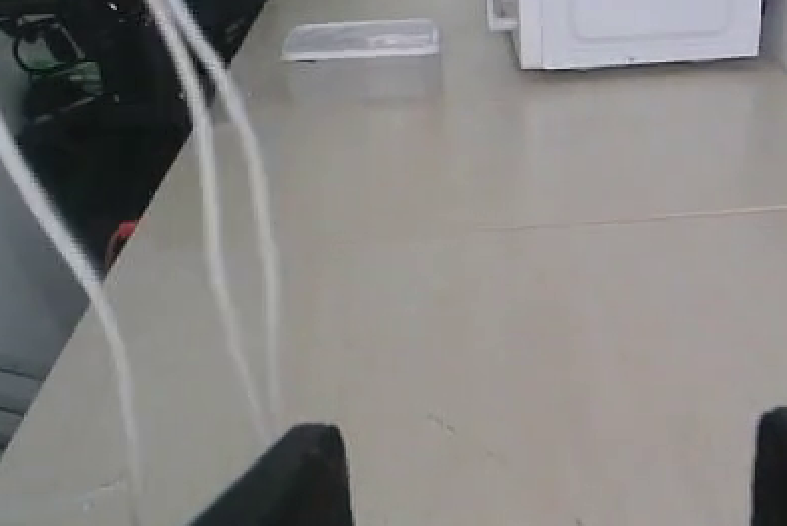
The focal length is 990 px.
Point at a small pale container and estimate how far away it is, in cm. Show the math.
Pixel: (373, 59)
Endpoints: (284, 60), (439, 60)
Span in the image = 439 - 284 = 155 px
True span ≈ 18.1 cm
Distance from the camera = focal length × true span / span in the image = 990 × 18.1 / 155 = 115.6 cm
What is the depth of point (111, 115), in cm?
115.7
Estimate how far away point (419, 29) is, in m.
1.234
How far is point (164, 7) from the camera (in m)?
1.100
